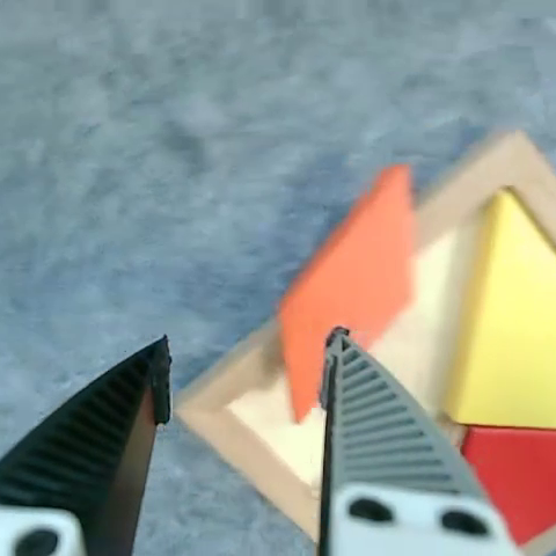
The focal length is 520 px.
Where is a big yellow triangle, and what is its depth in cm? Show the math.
Pixel: (510, 377)
Opposite edges: (507, 426), (517, 199)
Size in the image = sqrt((517 - 507)^2 + (426 - 199)^2) = 227 px
True size: about 6.7 cm
Distance = focal length * true size / size in the image = 520 * 6.7 / 227 = 15.3 cm
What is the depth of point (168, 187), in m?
0.14
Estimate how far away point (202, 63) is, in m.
0.14
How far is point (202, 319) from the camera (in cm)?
15.7
